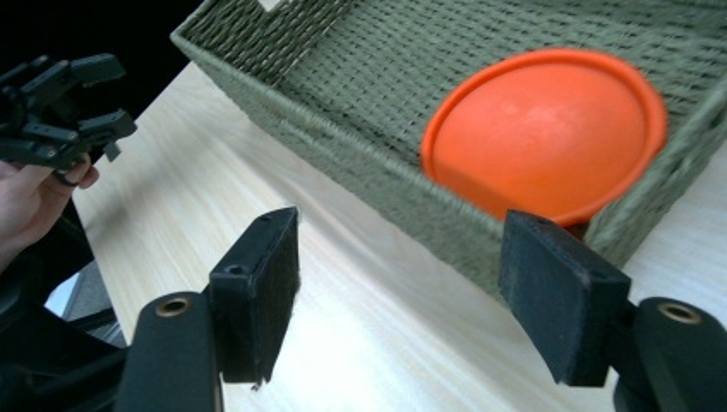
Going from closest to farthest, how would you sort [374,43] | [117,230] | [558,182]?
1. [558,182]
2. [374,43]
3. [117,230]

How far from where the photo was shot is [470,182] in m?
0.249

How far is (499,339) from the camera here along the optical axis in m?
0.225

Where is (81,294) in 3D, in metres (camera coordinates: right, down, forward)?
(-1.314, 0.413, 1.726)

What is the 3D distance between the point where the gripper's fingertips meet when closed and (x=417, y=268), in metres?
0.163

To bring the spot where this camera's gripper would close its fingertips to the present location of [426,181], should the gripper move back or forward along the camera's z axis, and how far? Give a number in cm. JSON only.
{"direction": "forward", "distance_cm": 4.2}

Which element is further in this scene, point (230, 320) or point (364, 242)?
point (364, 242)

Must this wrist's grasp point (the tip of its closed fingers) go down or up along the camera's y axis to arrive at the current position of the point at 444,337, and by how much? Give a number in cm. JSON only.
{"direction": "down", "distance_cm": 7.8}

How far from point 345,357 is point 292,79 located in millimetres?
308

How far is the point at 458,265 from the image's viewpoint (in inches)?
9.17

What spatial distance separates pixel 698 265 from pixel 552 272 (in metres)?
0.187

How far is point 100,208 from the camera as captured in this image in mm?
503

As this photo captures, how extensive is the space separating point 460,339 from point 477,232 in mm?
111

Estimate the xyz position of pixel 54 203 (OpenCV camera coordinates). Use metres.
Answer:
(-0.354, -0.003, 0.424)

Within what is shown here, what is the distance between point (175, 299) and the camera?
6.9 cm

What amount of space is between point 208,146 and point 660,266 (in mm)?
447

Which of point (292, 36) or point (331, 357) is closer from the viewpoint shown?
point (331, 357)

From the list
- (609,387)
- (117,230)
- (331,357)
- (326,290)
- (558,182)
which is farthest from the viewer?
(117,230)

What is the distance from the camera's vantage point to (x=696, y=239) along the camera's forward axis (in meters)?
0.204

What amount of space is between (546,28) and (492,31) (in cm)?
4.5

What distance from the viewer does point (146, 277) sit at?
395 mm

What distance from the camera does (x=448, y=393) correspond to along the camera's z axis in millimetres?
224

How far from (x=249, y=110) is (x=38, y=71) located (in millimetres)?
212

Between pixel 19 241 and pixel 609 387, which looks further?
pixel 19 241

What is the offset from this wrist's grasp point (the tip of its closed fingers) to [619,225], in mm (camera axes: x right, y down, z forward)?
(80, 0, 15)

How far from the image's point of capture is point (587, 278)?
6.7cm

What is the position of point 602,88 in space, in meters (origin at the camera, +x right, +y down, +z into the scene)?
(0.154, -0.075, 0.237)
